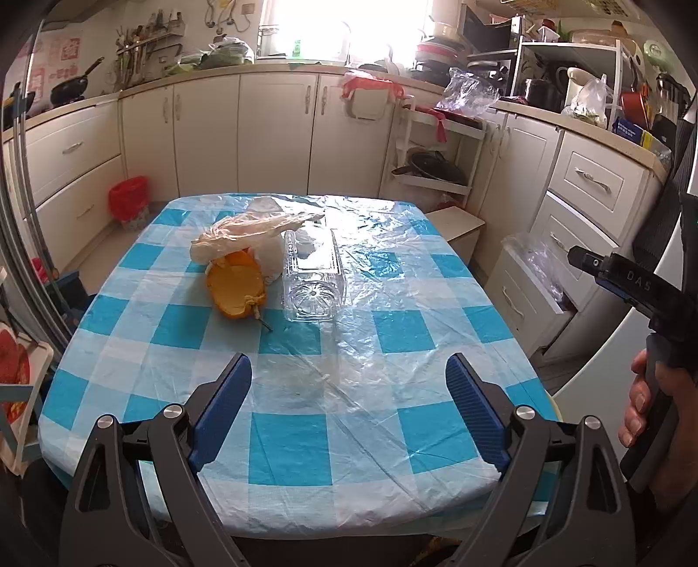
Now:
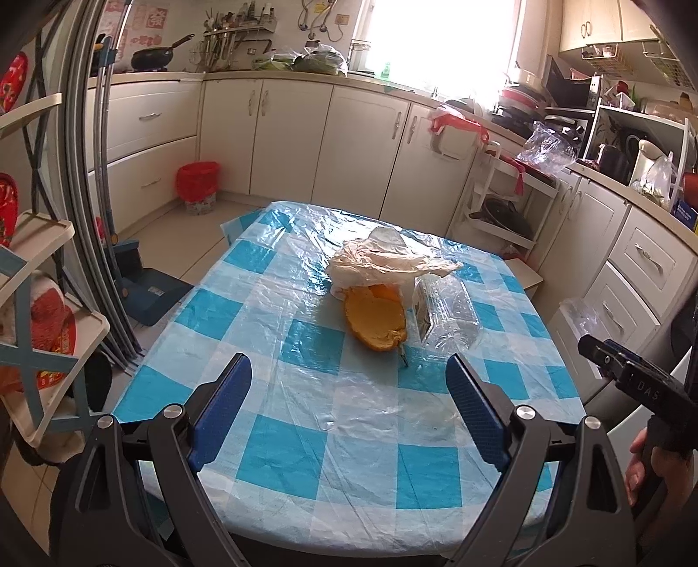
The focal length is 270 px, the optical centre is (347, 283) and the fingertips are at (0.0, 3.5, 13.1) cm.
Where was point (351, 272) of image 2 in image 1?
[203, 247]
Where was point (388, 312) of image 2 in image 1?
[246, 278]
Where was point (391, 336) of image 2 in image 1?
[245, 301]
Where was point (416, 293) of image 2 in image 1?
[276, 253]
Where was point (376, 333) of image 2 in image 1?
[238, 302]
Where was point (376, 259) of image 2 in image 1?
[234, 229]
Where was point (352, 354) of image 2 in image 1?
[216, 327]
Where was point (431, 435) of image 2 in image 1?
[293, 401]
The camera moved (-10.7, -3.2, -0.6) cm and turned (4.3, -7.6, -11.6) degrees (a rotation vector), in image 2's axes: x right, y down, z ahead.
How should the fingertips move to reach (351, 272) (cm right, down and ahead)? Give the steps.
Match in image 1: (203, 247)
Lens distortion: too large to triangulate
Depth by eye ≈ 26.9 cm
Right of the camera = (x - centre x) · depth / focal length = (351 - 347) · 26.9 / 270 = 0.4 cm
Down from the camera = (y - centre y) · depth / focal length = (272 - 283) · 26.9 / 270 = -1.1 cm
Offset = (right, down, depth) - fingertips = (0.4, -1.1, 26.9) - (0.0, 3.5, 13.1) = (0.4, -4.6, 13.8) cm
Between the fingers? no
